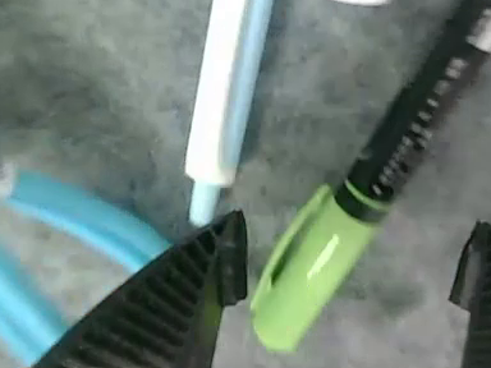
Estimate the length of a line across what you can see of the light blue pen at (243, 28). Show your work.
Physical span ≈ 1.1 cm
Endpoints: (208, 22), (266, 33)
Apparent span = √((266 − 208)² + (33 − 22)²) = 59 px
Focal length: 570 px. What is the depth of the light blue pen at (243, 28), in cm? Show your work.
Distance = focal length × physical span / apparent span = 570 × 1.1 / 59 = 10.6 cm
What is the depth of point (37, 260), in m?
0.14
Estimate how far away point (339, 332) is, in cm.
14.5
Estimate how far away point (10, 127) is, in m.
0.12
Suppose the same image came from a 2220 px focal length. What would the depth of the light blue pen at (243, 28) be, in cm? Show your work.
Distance = focal length × physical span / apparent span = 2220 × 1.1 / 59 = 41.4 cm
